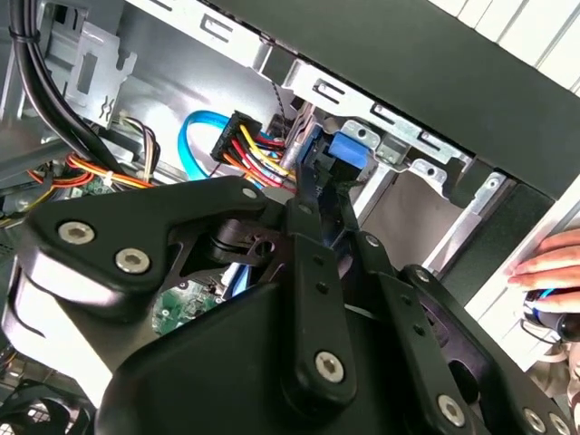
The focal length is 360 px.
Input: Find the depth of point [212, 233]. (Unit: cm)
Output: 10.7 cm
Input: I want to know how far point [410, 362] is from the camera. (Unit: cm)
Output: 7.4 cm
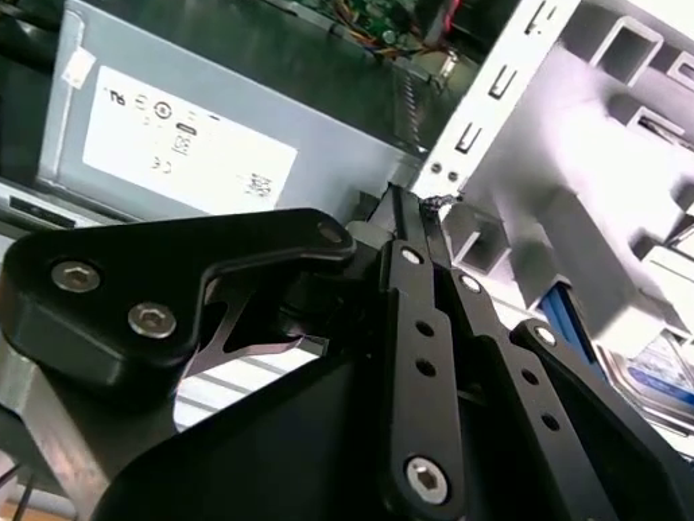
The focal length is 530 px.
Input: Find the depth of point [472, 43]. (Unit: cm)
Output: 18.4 cm
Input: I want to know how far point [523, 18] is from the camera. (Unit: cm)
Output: 16.4 cm
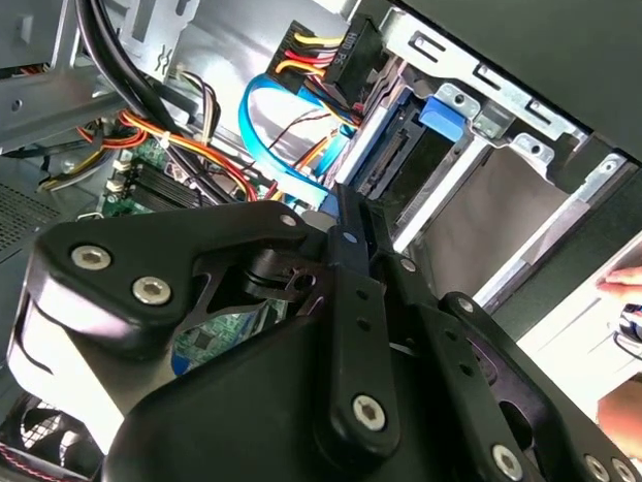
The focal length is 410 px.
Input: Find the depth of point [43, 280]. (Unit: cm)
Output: 6.6 cm
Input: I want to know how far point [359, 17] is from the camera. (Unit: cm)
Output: 12.5 cm
